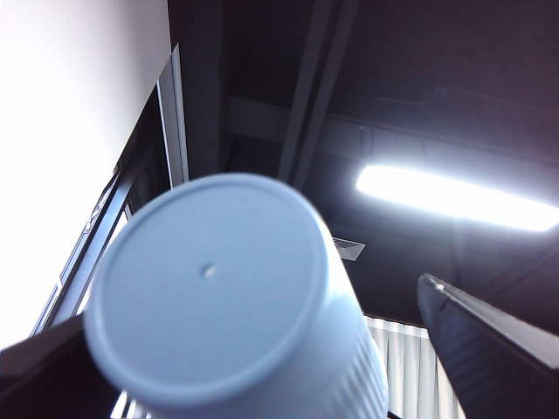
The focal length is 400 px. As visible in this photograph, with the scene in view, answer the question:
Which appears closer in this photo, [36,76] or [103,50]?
[36,76]

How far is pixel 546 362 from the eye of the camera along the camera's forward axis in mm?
77

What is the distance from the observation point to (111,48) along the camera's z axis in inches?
46.75

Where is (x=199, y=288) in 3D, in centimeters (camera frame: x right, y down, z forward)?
(-1.8, 1.6, 8.3)

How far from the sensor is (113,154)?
1.461 m

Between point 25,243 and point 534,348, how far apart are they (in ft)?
4.528

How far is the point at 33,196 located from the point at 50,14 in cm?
50.0

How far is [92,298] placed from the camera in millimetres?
85

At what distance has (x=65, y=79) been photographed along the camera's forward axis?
1050mm

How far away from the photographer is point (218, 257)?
87 millimetres

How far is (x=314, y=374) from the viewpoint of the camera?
78 mm

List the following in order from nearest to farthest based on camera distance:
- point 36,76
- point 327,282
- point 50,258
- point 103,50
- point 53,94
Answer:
point 327,282 < point 36,76 < point 53,94 < point 103,50 < point 50,258

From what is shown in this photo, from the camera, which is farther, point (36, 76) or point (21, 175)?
point (21, 175)

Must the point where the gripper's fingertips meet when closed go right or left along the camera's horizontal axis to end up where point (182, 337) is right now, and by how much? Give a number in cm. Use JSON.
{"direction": "left", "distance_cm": 2.0}

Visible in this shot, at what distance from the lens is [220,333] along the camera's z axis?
77 millimetres

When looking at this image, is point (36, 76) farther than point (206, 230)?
Yes

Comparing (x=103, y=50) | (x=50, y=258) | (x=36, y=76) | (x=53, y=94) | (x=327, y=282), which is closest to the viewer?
(x=327, y=282)

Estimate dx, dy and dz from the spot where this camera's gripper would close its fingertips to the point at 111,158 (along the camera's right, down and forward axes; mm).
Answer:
(-638, -216, 1323)

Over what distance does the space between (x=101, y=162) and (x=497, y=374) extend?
1503mm

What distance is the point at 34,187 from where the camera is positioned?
3.645 ft

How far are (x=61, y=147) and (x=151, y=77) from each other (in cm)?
50.6

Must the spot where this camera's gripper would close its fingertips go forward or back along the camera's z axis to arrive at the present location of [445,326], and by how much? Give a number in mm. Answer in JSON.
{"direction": "back", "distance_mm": 28}

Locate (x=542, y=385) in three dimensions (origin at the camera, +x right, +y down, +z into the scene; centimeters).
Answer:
(4.7, 3.2, 7.2)

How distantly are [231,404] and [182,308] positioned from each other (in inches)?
0.83

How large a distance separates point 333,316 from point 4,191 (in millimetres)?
1178

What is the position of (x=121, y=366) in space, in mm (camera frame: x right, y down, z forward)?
(-31, 30, 76)

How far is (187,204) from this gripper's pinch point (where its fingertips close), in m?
0.052
